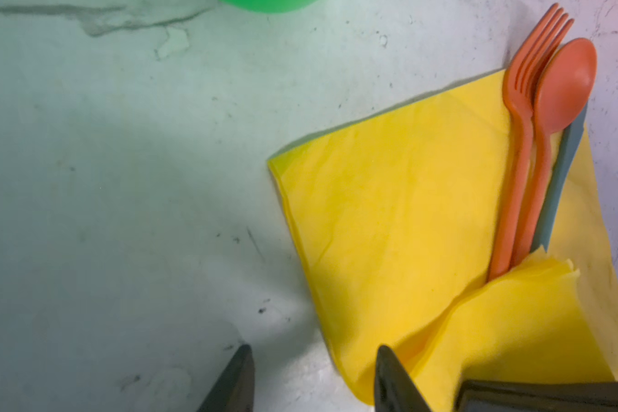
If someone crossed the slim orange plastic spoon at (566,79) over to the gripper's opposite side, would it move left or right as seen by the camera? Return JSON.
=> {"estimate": "left"}
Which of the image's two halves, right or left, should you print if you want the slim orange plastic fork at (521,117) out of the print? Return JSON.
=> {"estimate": "left"}
